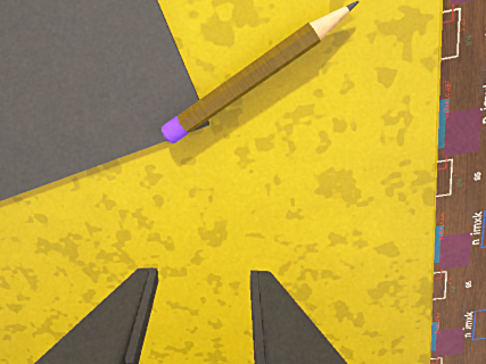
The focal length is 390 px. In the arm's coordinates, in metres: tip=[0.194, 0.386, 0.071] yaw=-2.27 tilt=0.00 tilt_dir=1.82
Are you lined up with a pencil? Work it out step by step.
Pencil: at (253, 74)
Spot straight below the gripper: (217, 136)
Gap right in the picture ≈ 0.015 m
Gap up in the picture ≈ 0.031 m
Picture right, in the arm's axes = (cos(yaw), sin(yaw)) = (cos(-2.27), sin(-2.27)) = (-0.644, -0.765)
Picture up, in the arm's axes = (-sin(yaw), cos(yaw)) = (0.765, -0.644)
Move = gap right × picture right + gap up × picture up = 0.015 × (-0.644, -0.765) + 0.031 × (0.765, -0.644) = (0.014, -0.031) m
Goal = tip + move = (0.194, 0.386) + (0.014, -0.031) = (0.208, 0.355) m
Length of the move = √(0.014² + (-0.031)²) = 0.034 m
Lined up (within 0.02 m)? 0.034 ≥ 0.02, so no
